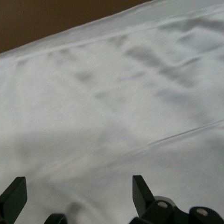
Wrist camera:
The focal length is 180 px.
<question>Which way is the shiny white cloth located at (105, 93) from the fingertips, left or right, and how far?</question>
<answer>Right 2.9 centimeters</answer>
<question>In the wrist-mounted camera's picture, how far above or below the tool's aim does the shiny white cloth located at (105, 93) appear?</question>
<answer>Up 7.6 centimeters</answer>
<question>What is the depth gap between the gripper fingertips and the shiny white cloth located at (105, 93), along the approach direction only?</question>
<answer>8.0 centimeters</answer>
